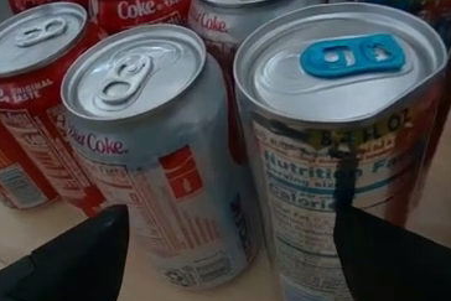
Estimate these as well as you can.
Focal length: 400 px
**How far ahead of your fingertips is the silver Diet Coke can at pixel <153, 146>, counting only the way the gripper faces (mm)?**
Around 31mm

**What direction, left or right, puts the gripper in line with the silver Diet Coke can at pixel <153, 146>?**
Left

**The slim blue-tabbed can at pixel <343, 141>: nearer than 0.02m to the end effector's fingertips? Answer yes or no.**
No

